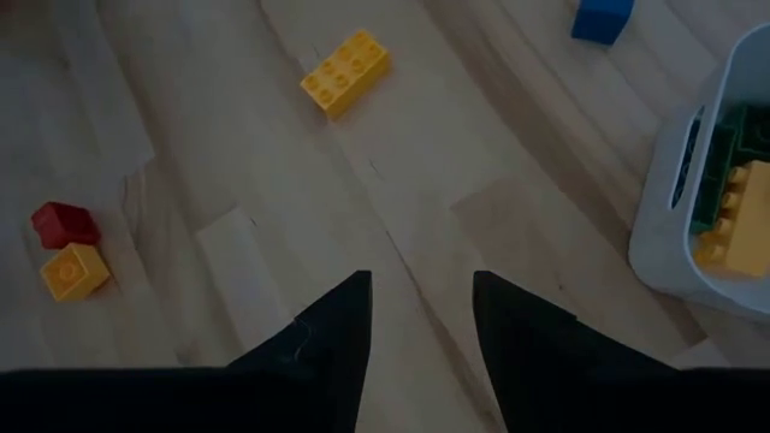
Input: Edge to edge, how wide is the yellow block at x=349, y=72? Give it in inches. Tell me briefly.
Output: Best guess: 1.4 inches.
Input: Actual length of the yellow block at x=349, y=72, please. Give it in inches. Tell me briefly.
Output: Looks like 2.5 inches.
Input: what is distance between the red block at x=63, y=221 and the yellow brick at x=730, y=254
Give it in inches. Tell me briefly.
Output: Somewhere around 17.5 inches.
